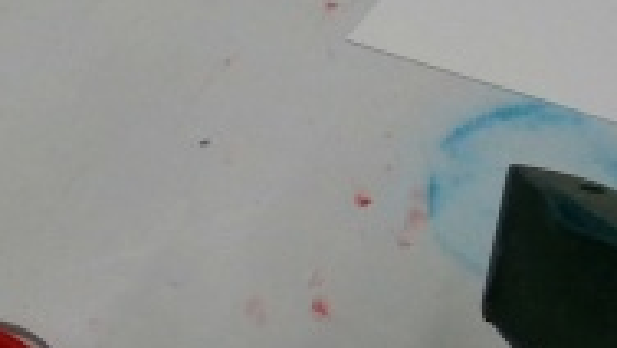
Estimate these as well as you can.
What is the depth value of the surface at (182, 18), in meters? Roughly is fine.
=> 0.23 m
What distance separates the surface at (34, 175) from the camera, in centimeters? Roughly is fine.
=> 20 cm
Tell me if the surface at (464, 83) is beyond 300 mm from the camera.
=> no
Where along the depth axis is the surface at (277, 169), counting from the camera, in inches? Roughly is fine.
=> 7 in
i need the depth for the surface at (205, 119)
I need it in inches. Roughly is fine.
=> 8 in
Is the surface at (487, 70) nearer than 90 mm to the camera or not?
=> no
